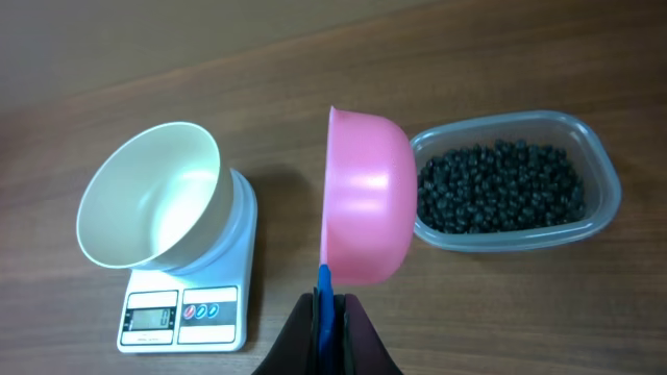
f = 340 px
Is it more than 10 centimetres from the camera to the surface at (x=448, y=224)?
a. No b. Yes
b
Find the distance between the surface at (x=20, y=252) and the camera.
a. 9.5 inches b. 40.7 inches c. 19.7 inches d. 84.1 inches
c
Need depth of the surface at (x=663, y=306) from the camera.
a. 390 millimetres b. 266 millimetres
b
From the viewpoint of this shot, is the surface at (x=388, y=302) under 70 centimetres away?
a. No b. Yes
b
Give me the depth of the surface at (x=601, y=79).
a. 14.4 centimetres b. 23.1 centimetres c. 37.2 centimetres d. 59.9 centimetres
c
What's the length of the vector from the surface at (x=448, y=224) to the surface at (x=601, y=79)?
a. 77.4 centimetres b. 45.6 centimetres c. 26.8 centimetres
c
